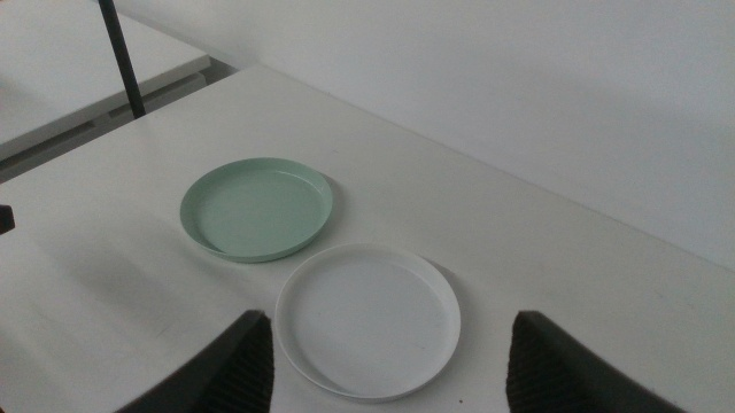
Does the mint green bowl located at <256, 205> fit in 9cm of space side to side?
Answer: Nope
